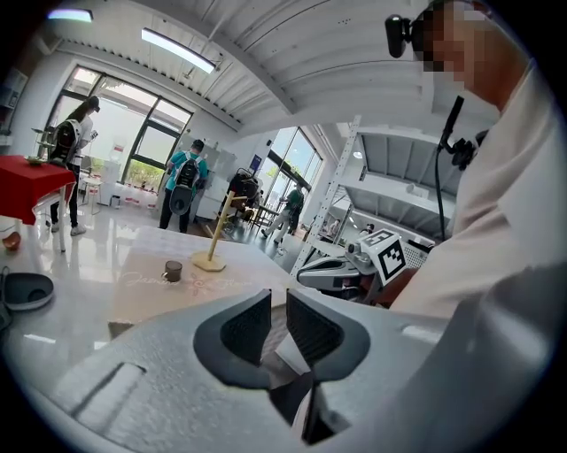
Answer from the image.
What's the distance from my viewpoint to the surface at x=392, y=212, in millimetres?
The surface at x=392, y=212 sits about 845 millimetres away.
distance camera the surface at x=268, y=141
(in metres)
About 3.833 metres.
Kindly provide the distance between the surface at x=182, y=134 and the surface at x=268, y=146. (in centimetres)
It comes to 250.6 centimetres.
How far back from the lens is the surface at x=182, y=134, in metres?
Its depth is about 2.346 metres.
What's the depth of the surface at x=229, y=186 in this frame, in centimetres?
Looks like 329.8 centimetres.
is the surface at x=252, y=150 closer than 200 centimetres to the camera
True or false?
false
